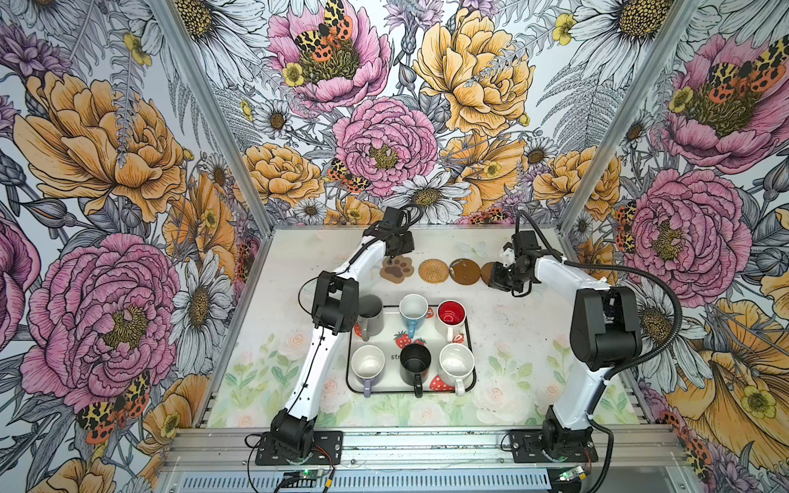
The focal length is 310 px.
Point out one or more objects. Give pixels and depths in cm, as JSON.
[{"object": "red inside white mug", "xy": [451, 314], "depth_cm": 95.7}, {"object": "white mug purple handle", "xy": [368, 362], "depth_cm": 87.5}, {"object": "white strawberry serving tray", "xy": [431, 333], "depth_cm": 95.2}, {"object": "black mug", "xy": [416, 359], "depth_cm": 87.8}, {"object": "aluminium front rail", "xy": [200, 449], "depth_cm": 77.0}]
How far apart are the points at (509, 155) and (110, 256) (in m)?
1.083
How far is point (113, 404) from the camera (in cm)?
60.8
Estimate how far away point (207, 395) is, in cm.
87.7
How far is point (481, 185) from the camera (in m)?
1.146
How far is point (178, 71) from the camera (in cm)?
79.5
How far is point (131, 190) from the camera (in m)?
0.646
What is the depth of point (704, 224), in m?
0.703
